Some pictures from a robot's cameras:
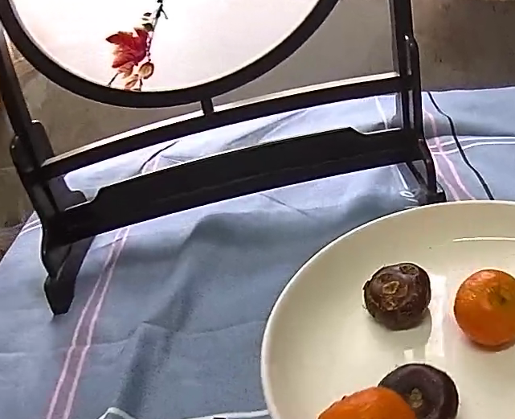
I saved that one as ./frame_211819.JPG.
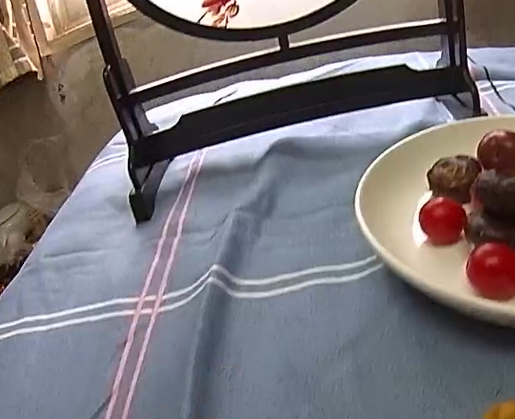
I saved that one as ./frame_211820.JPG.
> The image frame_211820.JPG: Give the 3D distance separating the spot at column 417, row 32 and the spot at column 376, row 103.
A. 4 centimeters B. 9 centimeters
B
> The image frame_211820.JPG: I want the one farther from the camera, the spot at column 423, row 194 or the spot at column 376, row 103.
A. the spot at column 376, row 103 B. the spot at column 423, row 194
A
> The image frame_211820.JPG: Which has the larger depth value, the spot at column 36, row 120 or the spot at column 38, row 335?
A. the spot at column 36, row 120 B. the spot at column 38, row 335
A
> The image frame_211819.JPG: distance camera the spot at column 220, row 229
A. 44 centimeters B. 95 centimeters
A
